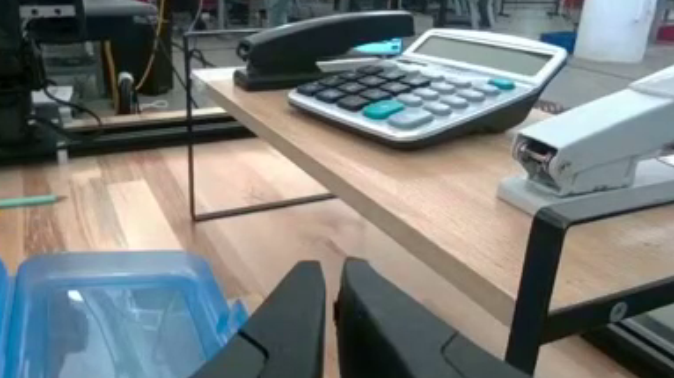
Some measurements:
- left or right the stapler at column 588, row 150: right
